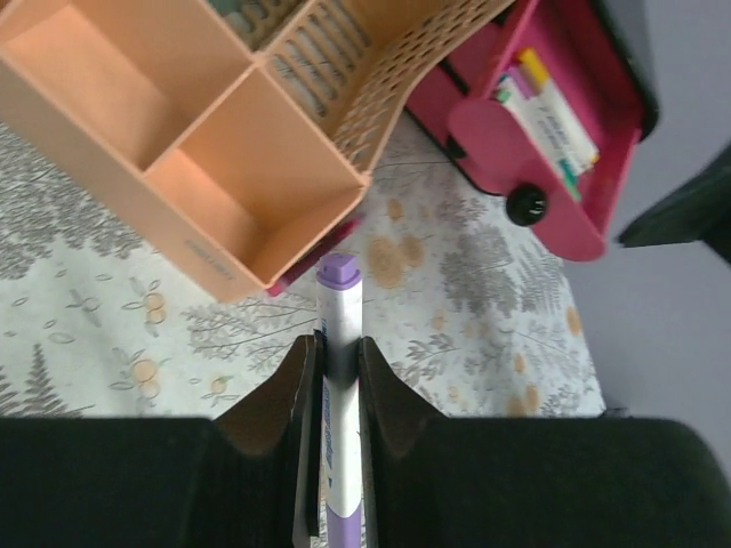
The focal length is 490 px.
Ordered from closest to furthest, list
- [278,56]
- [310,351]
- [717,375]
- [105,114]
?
[310,351] < [105,114] < [278,56] < [717,375]

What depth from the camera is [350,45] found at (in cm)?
44.0

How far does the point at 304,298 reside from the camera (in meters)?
0.331

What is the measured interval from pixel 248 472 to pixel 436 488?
0.018 meters

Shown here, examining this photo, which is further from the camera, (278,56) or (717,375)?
(717,375)

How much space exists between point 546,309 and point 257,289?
44.4 cm

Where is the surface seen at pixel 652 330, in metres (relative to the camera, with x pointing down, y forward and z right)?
(0.078, 0.683, 0.392)

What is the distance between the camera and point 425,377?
0.403 metres

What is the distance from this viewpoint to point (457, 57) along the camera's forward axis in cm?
42.2

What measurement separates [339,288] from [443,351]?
31.3 centimetres

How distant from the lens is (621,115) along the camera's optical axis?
0.453 metres

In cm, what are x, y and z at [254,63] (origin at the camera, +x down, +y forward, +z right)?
(-9.8, 22.6, -5.2)

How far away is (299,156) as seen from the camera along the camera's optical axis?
0.262 meters

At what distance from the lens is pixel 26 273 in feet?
0.705

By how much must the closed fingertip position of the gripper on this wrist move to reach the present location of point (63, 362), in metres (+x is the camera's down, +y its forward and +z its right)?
(0.020, 0.068, -0.130)

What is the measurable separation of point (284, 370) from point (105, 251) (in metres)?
0.178

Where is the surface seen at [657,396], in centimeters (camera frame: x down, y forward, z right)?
(17.1, 69.3, 40.5)

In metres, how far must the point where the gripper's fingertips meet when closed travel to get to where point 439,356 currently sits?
0.287

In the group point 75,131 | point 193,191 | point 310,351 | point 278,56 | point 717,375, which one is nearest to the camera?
point 310,351

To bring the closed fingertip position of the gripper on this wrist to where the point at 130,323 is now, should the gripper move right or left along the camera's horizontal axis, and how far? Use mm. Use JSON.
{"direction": "left", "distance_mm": 111}

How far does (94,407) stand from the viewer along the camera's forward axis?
221 mm

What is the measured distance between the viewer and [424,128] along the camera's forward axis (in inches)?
19.61

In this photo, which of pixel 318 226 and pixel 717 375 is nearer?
pixel 318 226

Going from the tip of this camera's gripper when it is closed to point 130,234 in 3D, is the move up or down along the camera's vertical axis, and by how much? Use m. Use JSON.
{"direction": "up", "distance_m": 0.041}

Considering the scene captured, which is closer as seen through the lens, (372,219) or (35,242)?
(35,242)

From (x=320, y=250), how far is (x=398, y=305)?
9.0 cm

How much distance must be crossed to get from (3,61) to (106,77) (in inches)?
2.07
